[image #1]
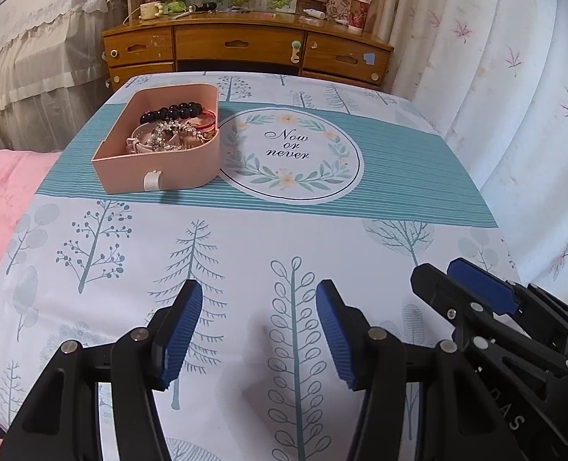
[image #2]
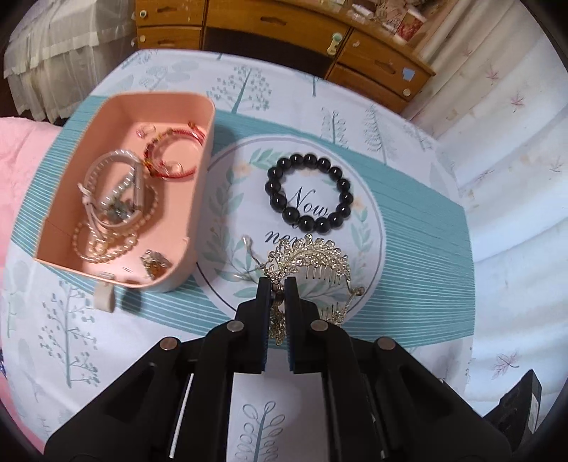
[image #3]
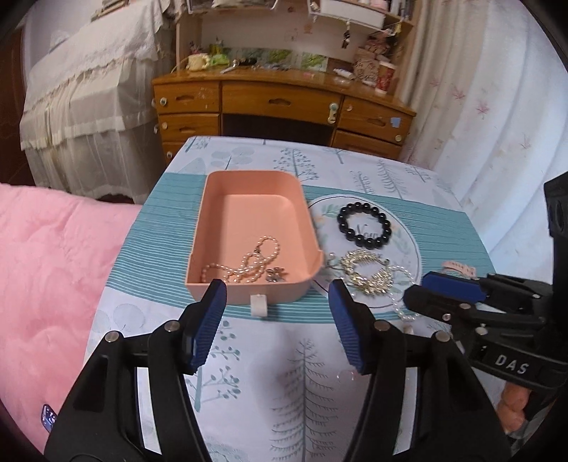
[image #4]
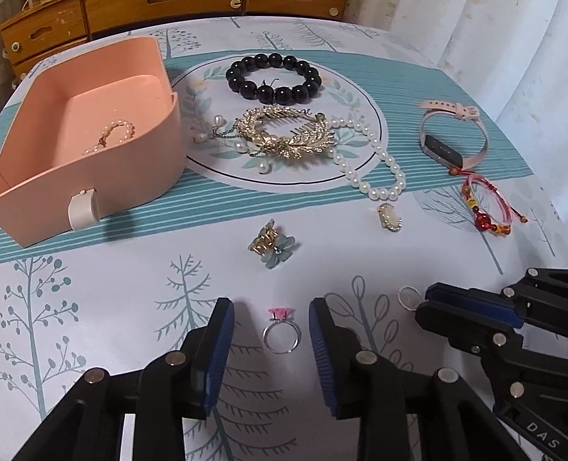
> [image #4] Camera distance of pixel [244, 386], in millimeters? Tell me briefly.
Maybe 114 millimeters.
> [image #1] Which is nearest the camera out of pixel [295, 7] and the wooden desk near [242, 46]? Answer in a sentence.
I'd say the wooden desk near [242, 46].
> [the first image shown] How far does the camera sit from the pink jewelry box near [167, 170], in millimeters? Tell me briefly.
Somewhere near 225 millimeters.
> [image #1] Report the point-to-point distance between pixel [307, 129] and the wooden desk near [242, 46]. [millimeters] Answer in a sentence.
They're about 692 millimeters apart.
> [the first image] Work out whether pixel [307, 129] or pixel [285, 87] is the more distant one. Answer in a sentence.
The farther one is pixel [285, 87].
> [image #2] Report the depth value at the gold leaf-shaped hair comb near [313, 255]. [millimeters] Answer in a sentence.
The camera is 133 millimeters from the gold leaf-shaped hair comb near [313, 255].
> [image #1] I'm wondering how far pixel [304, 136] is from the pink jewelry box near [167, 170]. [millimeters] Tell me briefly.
Approximately 193 millimeters.
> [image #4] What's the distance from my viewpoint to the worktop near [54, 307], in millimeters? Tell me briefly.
Somewhere near 112 millimeters.
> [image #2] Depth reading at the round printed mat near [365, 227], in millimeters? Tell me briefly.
Close to 220 millimeters.
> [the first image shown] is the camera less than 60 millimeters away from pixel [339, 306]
No.
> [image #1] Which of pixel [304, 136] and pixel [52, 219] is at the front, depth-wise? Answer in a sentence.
Pixel [52, 219] is the nearer one.
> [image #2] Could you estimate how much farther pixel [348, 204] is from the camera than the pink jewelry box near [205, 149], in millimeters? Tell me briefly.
53 millimeters more distance.
